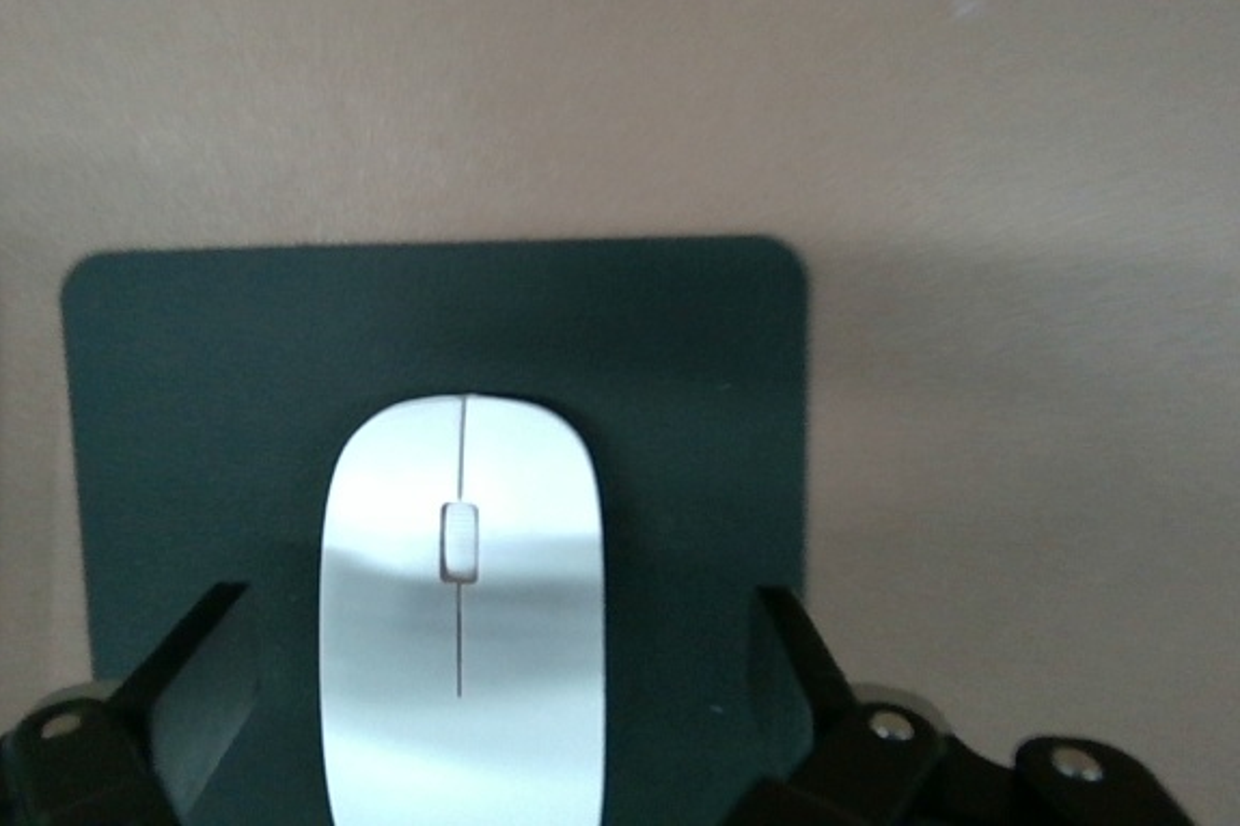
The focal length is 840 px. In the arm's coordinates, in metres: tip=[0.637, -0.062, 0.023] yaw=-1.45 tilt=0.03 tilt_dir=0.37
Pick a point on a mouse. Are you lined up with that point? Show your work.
Mouse: pixel (464, 611)
Where the gripper would land: (505, 629)
Gap right in the image ≈ -0.009 m
Gap up in the image ≈ 0.004 m
Image right, in the arm's axes = (cos(yaw), sin(yaw)) = (cos(-1.45), sin(-1.45)) = (0.121, -0.993)
Image up, in the arm's axes = (-sin(yaw), cos(yaw)) = (0.993, 0.121)
Move = gap right × image right + gap up × image up = -0.009 × (0.121, -0.993) + 0.004 × (0.993, 0.121) = (0.003, 0.009) m
New position = tip + move = (0.637, -0.062) + (0.003, 0.009) = (0.640, -0.053) m
Distance to move = √(0.003² + 0.009²) = 0.009 m
Lined up (within 0.02 m)? 0.009 < 0.02, so yes
